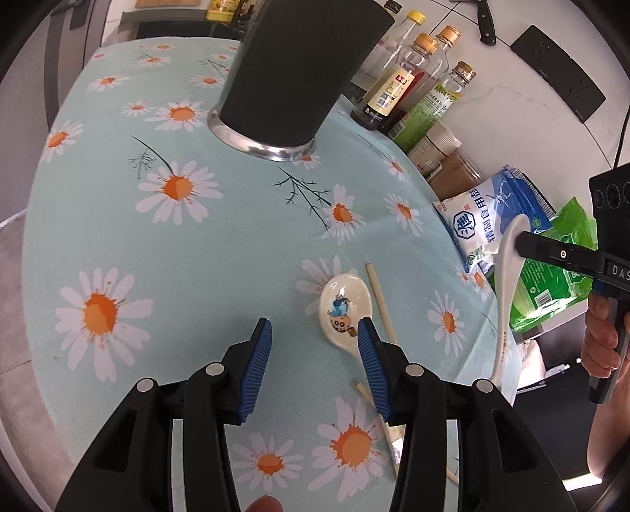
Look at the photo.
[INFO] the spot at x=374, y=377/the loose chopstick seen at x=380, y=303 farther from lens: The loose chopstick seen at x=380, y=303.
[INFO] the spot at x=148, y=334/the cartoon spoon seen at x=344, y=307 farther from lens: The cartoon spoon seen at x=344, y=307.
[INFO] the spot at x=289, y=142/the spot at x=454, y=177 farther from lens: The spot at x=454, y=177.
